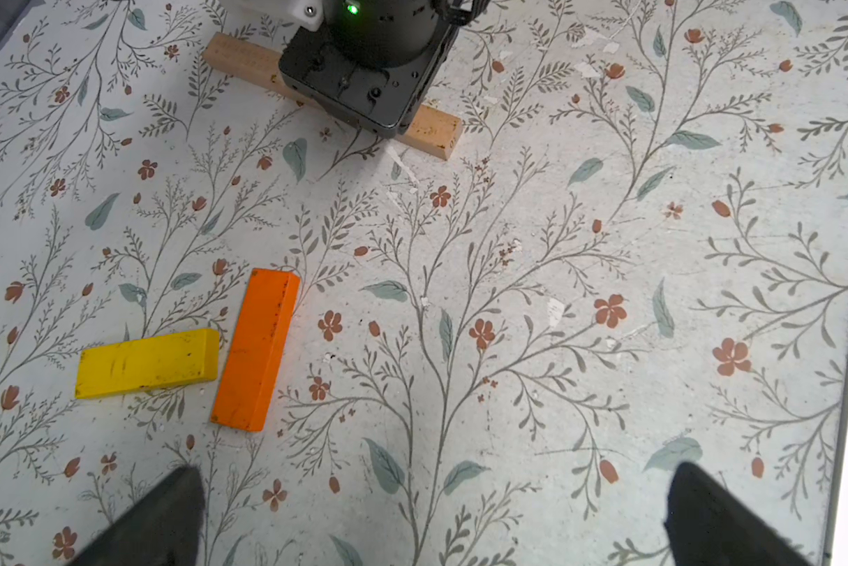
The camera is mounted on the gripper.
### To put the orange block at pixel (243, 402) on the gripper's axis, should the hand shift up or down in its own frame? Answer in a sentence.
To aim directly at the orange block at pixel (243, 402), the end effector must shift, in its own frame, down.

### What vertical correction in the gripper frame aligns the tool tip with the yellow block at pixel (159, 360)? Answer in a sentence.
The up/down move of the end effector in its own frame that lines it up with the yellow block at pixel (159, 360) is 11.7 cm down.

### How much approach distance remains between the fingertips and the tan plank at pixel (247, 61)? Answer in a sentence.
In the gripper's forward direction, the gap from the tips to the tan plank at pixel (247, 61) measures 31.5 cm.

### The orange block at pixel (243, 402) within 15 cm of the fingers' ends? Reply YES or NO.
NO.

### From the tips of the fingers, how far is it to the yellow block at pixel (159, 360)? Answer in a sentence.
The gap between the jaw tips and the yellow block at pixel (159, 360) is about 26.2 cm.

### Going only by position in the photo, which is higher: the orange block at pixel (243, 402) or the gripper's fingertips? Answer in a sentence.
In the photo, the orange block at pixel (243, 402) appears higher than the gripper's fingertips.

